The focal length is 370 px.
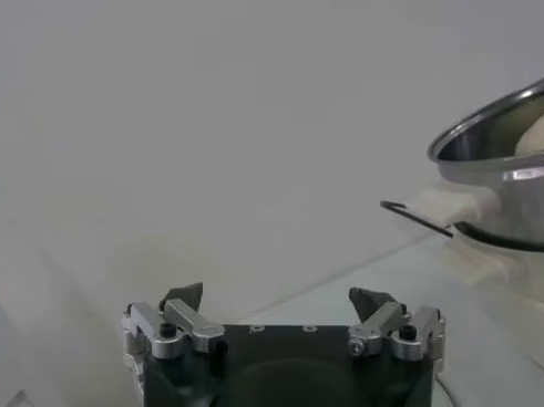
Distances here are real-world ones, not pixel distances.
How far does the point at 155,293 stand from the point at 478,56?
2.335 ft

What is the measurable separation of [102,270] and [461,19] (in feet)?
2.51

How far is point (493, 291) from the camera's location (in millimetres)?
363

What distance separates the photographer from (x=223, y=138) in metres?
0.64

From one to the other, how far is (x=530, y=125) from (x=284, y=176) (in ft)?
1.19

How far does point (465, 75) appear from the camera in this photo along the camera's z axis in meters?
0.64

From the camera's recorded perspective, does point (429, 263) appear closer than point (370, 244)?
Yes

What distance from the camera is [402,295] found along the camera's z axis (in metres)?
0.57

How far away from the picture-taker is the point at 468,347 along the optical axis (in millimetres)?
419

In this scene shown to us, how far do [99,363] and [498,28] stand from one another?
944 mm

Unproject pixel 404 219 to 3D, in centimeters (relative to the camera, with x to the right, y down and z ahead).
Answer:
(24.7, 3.0, 68.9)

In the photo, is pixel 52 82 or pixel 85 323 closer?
pixel 52 82

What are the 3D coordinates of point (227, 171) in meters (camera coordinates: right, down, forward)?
(-0.080, -0.056, 0.649)

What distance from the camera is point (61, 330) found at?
0.68m

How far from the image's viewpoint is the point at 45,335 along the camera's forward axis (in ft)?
2.22

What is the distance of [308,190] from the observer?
666mm

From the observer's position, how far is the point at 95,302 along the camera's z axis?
0.68m

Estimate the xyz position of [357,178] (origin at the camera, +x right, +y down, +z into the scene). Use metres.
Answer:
(0.154, -0.045, 0.667)

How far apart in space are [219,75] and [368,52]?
255 millimetres

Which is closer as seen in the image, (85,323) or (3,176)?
(3,176)

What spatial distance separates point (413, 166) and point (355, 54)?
0.22 meters
